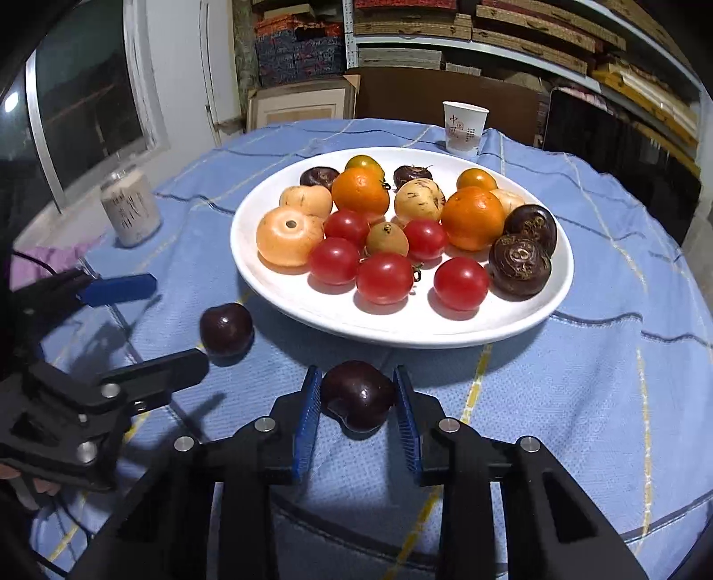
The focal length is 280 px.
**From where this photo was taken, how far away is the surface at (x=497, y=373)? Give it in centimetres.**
About 13.5 centimetres.

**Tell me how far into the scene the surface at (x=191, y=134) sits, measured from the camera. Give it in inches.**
About 39.6 inches.

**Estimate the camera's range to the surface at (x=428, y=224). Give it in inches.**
About 6.7 inches.

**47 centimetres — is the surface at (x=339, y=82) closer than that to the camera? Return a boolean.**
False

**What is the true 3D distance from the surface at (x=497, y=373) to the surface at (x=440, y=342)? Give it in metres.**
About 0.058 metres.

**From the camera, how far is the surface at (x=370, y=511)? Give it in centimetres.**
About 9.5 centimetres.

